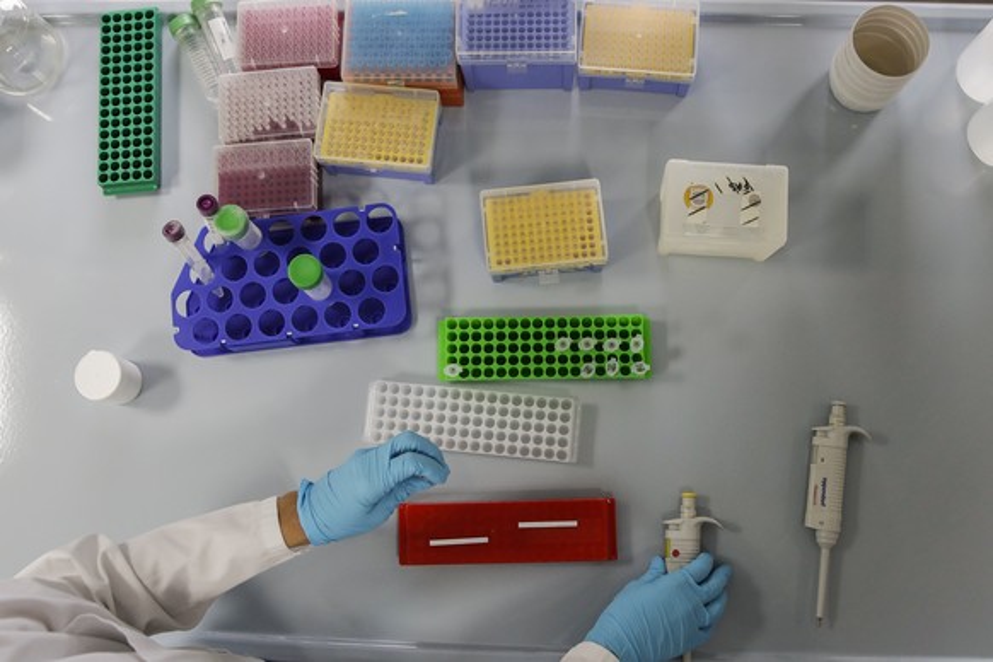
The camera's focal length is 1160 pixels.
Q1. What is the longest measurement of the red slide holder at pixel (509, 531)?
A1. 0.23 m

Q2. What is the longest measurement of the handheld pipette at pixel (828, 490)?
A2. 0.23 m

